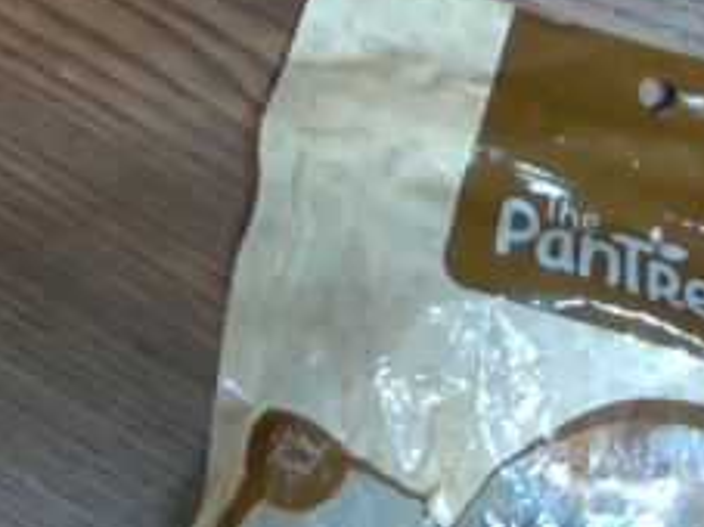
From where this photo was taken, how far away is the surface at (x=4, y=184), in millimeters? About 227mm
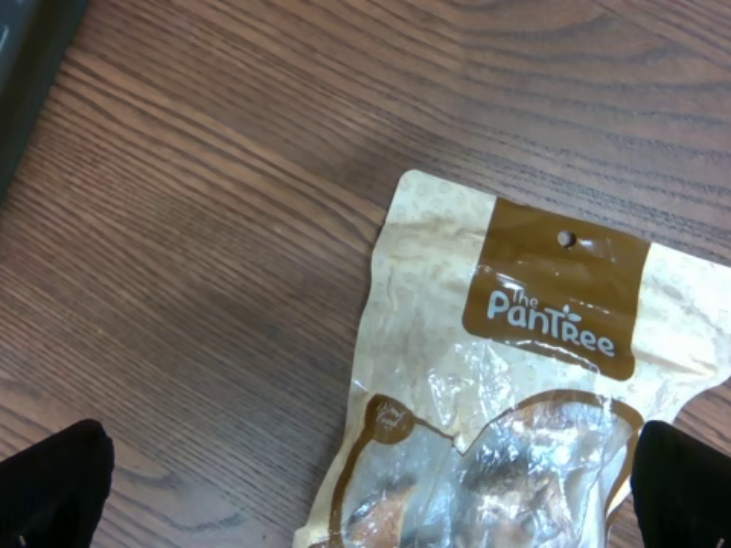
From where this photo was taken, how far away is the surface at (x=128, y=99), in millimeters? About 236mm
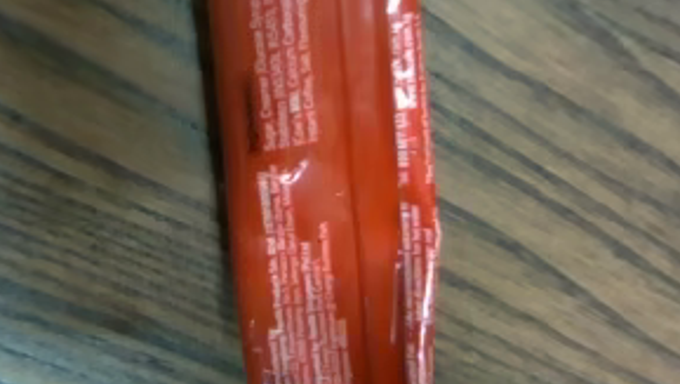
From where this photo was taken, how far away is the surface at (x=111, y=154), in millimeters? About 106mm
